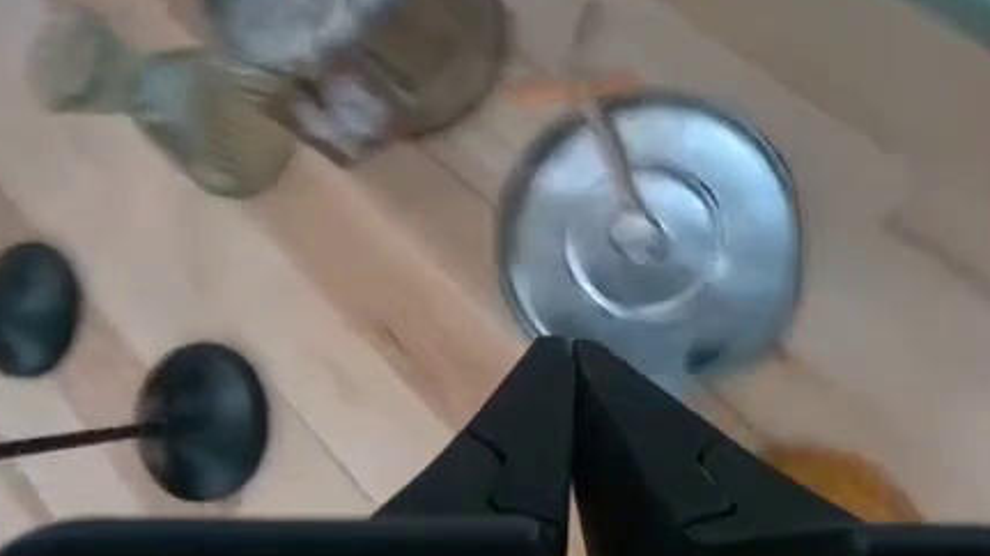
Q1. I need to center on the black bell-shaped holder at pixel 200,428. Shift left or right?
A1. left

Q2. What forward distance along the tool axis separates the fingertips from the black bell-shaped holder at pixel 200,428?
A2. 6.6in

